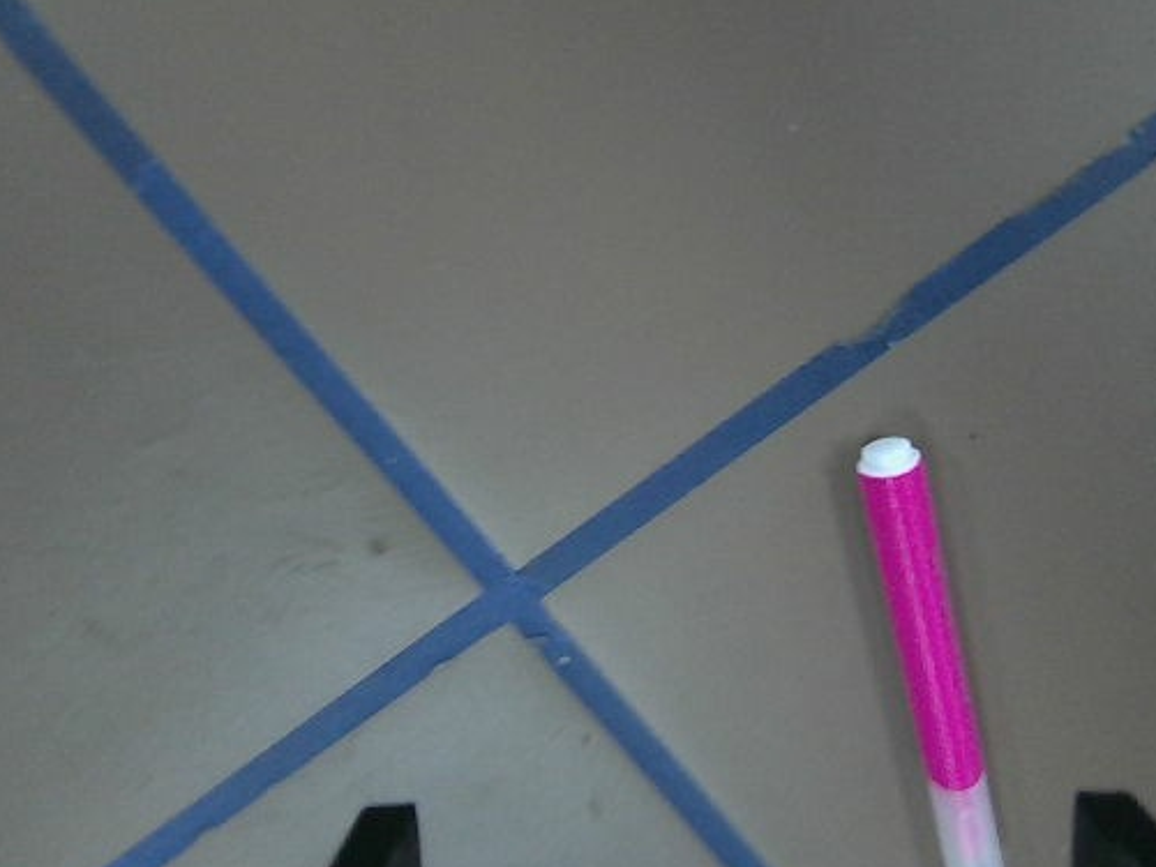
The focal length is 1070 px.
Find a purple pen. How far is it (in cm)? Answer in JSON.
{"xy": [894, 471], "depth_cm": 25.8}
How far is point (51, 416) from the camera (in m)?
0.266
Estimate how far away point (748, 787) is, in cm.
29.8
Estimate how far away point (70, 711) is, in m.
0.290
